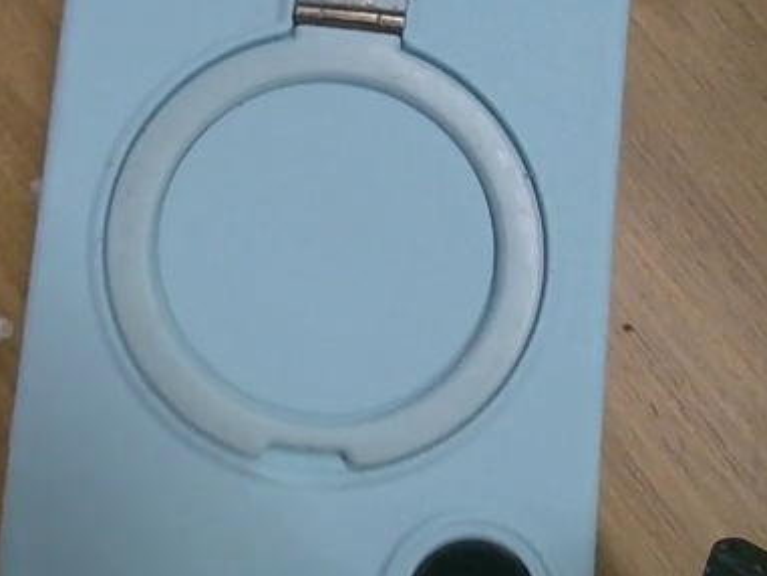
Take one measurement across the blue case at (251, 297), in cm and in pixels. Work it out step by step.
True size ~ 7.3 cm
Edge pixels: (34, 284), (606, 320)
Apparent size = sqrt((606 - 34)**2 + (320 - 284)**2) = 573 px
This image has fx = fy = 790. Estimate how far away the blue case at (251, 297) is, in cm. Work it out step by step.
Distance from the camera = focal length * true size / apparent size = 790 * 7.3 / 573 = 10.1 cm
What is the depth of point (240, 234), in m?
0.101
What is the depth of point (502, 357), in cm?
10.0
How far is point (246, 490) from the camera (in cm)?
9.8
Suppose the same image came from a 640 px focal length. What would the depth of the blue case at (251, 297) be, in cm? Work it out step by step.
Distance from the camera = focal length * true size / apparent size = 640 * 7.3 / 573 = 8.2 cm
